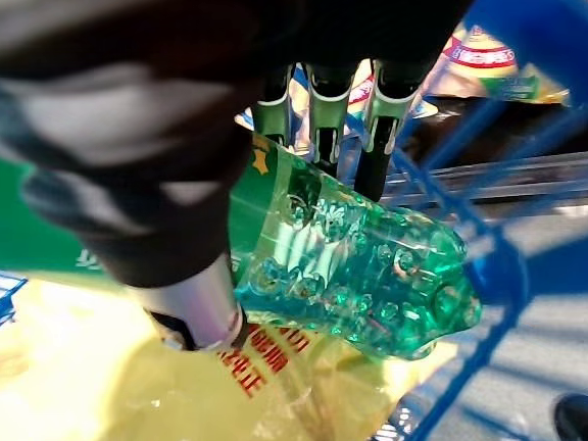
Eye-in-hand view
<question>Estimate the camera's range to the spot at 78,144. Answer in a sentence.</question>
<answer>The spot at 78,144 lies at roughly 0.045m from the camera.</answer>
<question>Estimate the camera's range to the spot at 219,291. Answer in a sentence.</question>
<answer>The spot at 219,291 lies at roughly 0.074m from the camera.</answer>
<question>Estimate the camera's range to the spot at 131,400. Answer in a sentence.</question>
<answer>The spot at 131,400 lies at roughly 0.137m from the camera.</answer>
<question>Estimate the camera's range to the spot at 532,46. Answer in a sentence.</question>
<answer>The spot at 532,46 lies at roughly 0.160m from the camera.</answer>
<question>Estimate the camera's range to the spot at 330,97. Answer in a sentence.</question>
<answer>The spot at 330,97 lies at roughly 0.137m from the camera.</answer>
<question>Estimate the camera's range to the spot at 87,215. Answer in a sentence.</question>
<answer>The spot at 87,215 lies at roughly 0.053m from the camera.</answer>
